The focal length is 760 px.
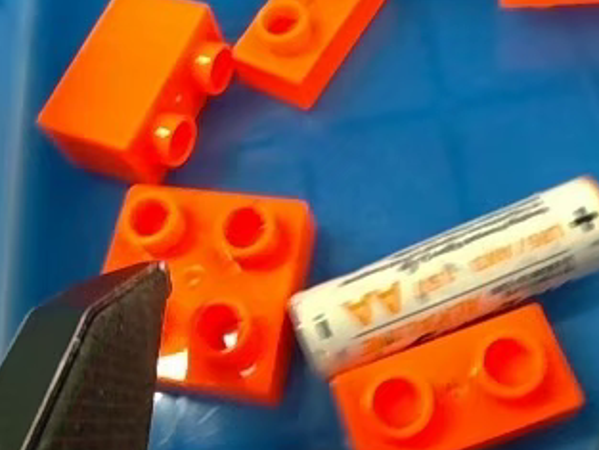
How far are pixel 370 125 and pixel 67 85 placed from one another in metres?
0.06

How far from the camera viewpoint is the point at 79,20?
0.17 metres

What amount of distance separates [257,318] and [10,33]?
9.0cm

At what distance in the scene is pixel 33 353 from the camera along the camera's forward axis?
0.07 m

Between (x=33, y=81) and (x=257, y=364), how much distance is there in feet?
0.28

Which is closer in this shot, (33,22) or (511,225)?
(511,225)

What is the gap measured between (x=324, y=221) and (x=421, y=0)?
5.3cm

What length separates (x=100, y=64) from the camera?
14.5 centimetres

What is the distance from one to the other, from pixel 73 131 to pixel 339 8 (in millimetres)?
58

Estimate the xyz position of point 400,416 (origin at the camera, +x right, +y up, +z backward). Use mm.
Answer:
(16, -30, -118)

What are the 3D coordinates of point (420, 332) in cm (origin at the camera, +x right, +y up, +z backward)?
(1.9, -1.7, -12.1)

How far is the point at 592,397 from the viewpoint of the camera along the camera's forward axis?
121 millimetres

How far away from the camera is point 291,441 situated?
4.96 inches

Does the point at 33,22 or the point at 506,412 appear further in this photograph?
the point at 33,22

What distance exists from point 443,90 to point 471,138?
12 mm

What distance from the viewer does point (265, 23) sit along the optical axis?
15.1 cm

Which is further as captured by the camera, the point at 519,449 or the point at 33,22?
the point at 33,22

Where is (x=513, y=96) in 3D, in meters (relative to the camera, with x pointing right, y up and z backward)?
(0.041, 0.025, -0.147)

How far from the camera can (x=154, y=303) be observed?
9.6 cm

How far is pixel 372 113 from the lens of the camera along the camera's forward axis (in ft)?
0.49

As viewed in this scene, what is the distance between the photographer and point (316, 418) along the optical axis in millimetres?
127
